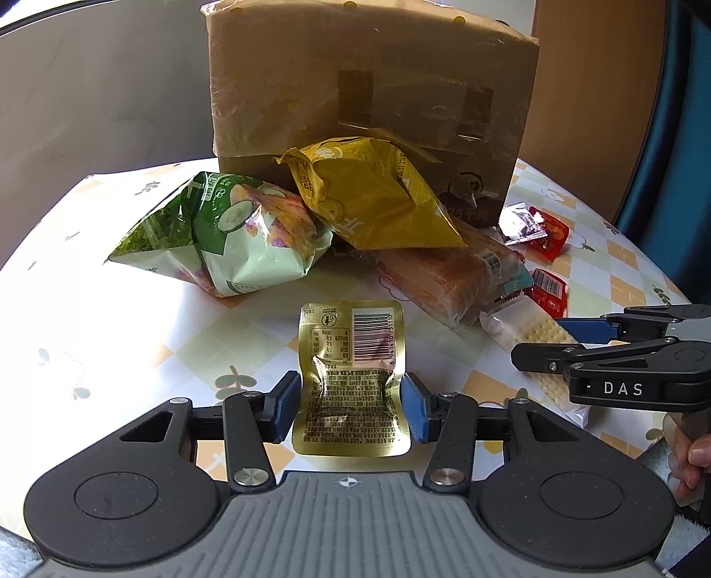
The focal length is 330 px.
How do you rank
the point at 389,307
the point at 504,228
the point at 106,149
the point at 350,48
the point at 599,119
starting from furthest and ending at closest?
the point at 106,149, the point at 599,119, the point at 504,228, the point at 350,48, the point at 389,307

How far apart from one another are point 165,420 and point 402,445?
0.099 m

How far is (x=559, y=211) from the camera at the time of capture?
41.3 cm

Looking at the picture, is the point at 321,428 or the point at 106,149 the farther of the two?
the point at 106,149

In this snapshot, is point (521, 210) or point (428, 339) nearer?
point (428, 339)

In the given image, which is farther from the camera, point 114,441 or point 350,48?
point 350,48

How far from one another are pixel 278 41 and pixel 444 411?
10.47 inches

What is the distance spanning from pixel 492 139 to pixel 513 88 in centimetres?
5.8

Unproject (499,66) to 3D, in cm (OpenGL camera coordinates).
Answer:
(13.1, 20.7, -22.1)

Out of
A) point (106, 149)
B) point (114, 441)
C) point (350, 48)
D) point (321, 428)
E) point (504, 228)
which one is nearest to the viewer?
point (114, 441)

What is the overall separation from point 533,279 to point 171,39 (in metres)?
1.368

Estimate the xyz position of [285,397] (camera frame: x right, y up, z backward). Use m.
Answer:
(-0.023, -0.034, -0.113)

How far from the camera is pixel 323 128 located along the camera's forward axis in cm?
25.0

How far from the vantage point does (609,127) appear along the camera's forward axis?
492 mm

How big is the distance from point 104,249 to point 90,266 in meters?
0.030

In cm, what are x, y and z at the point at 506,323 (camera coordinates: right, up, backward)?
(10.7, -1.6, -21.6)

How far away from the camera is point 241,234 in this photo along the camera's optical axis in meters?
0.197

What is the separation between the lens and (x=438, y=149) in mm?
274

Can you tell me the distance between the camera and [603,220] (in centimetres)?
42.3

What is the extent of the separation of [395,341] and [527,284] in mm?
158

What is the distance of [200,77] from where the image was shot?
1.028 metres

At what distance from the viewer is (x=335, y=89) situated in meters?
0.229

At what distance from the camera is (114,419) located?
0.523 feet
